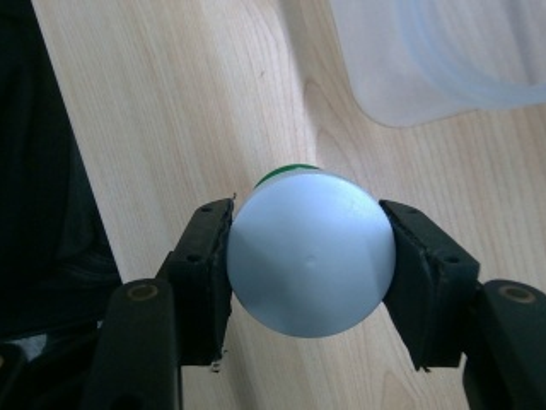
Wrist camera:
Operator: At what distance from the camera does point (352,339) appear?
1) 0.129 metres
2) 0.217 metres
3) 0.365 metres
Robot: 2)
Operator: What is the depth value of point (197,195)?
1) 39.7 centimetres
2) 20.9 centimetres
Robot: 2)
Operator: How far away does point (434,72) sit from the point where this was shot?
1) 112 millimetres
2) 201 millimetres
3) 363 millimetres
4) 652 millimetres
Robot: 1)
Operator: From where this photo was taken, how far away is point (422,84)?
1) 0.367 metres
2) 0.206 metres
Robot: 2)
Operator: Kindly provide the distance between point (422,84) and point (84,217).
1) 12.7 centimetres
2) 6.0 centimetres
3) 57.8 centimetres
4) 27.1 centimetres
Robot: 4)
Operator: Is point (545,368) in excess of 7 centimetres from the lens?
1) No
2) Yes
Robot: 1)
